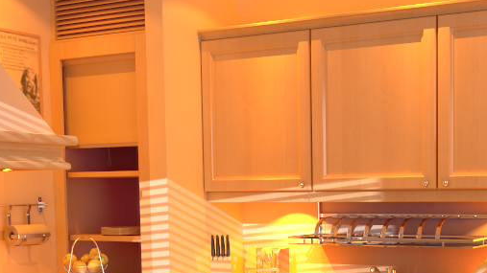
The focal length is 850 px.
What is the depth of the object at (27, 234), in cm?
394.8
